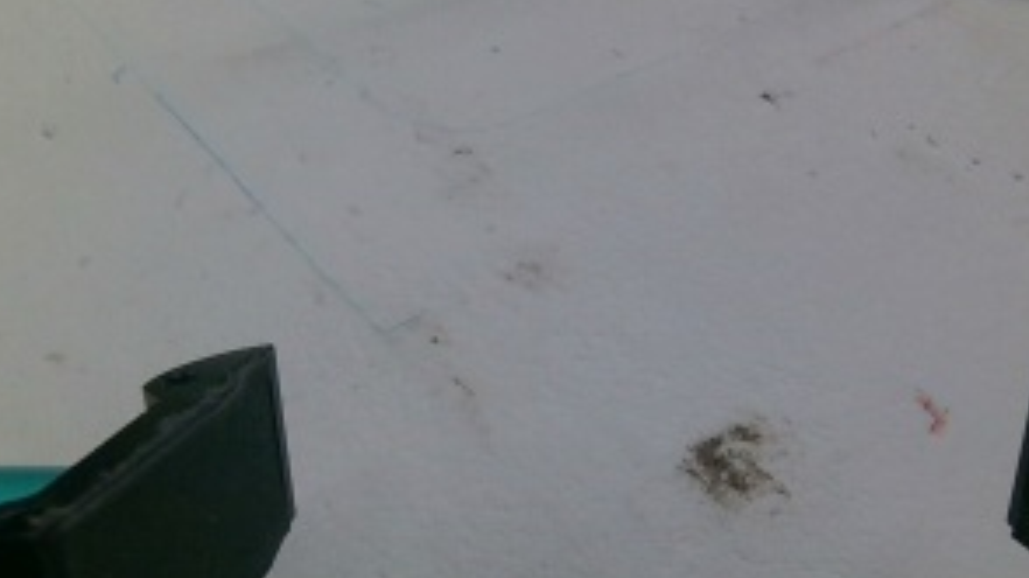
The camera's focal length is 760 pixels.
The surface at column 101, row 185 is 0.0 centimeters above the table.
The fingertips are 5.5 centimeters off the table.
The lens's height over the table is 14.5 centimeters.
